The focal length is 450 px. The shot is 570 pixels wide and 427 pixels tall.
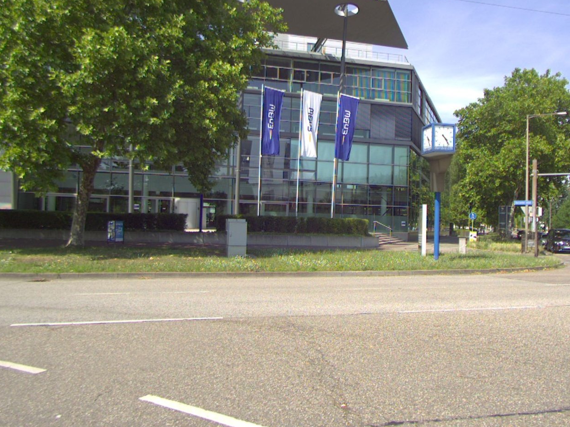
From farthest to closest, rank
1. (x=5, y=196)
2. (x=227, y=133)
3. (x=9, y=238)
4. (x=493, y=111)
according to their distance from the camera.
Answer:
(x=493, y=111) → (x=5, y=196) → (x=9, y=238) → (x=227, y=133)

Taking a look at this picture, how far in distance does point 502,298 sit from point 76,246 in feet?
52.8

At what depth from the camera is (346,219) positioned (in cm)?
3051

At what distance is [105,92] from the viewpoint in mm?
15231

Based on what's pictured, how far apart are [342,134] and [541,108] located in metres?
17.4

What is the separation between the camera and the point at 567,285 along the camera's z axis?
10.7 metres

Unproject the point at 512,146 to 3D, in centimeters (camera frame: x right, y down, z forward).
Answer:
(1814, -516, 3532)

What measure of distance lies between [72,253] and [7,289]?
6746 mm

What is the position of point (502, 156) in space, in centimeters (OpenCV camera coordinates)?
(1832, -465, 3733)

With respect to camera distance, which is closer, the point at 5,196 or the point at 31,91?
the point at 31,91

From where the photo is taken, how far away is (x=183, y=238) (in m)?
27.3

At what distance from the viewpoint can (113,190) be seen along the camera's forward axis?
40832 millimetres

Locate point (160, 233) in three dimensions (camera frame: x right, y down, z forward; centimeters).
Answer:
(-731, 116, 2713)

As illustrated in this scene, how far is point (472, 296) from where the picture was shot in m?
8.82

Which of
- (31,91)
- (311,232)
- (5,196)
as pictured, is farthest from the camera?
(5,196)

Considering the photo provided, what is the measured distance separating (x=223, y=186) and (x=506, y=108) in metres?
27.6

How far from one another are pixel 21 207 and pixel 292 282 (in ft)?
70.7

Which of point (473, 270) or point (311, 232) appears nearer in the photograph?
point (473, 270)

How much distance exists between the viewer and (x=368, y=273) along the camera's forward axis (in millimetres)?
13529

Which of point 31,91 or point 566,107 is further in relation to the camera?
point 566,107

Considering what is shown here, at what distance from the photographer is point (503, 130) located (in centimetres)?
3882

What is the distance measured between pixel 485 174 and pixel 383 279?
3068 cm

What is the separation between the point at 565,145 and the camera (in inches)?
1395
